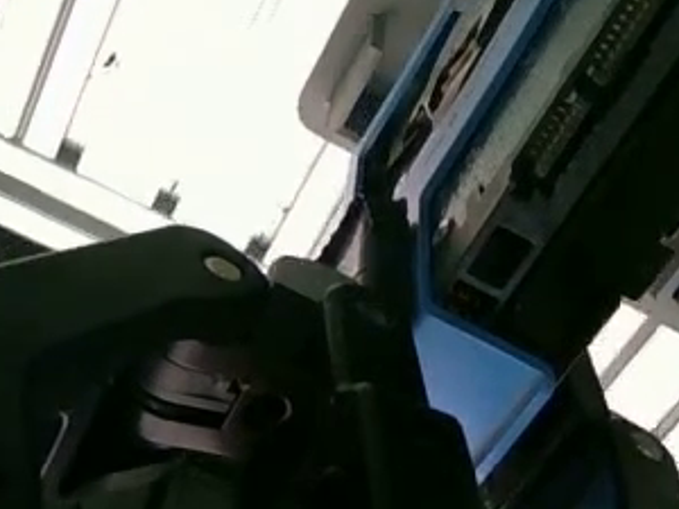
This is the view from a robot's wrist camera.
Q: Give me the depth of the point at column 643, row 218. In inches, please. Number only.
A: 4.2
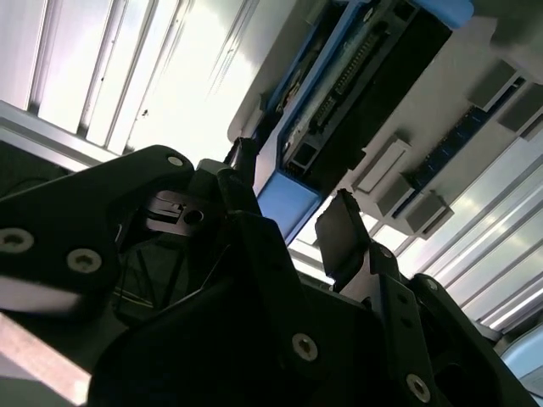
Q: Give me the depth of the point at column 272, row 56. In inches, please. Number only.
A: 9.7
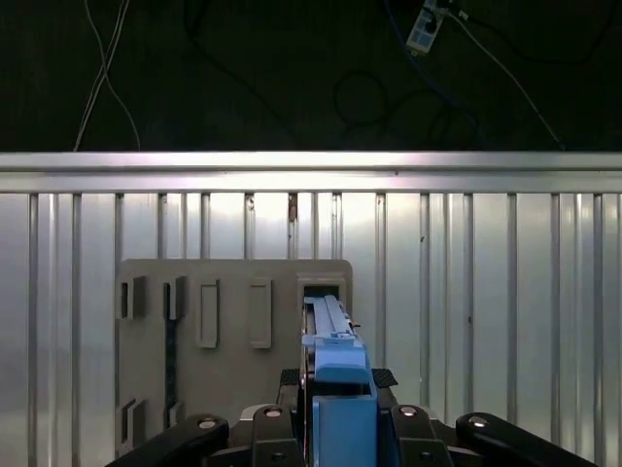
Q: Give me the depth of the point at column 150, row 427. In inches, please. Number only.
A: 13.3
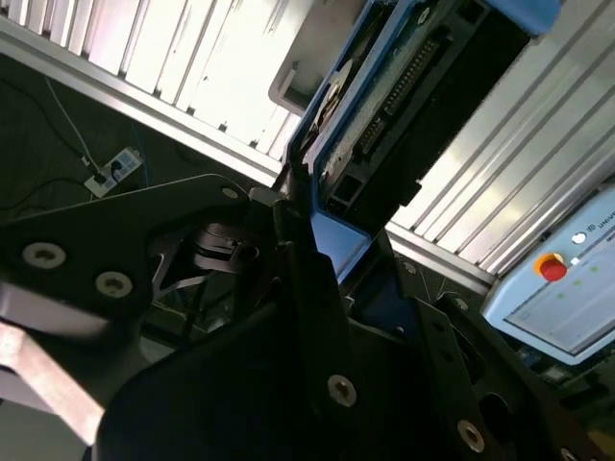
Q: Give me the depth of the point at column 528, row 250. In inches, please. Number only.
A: 20.9
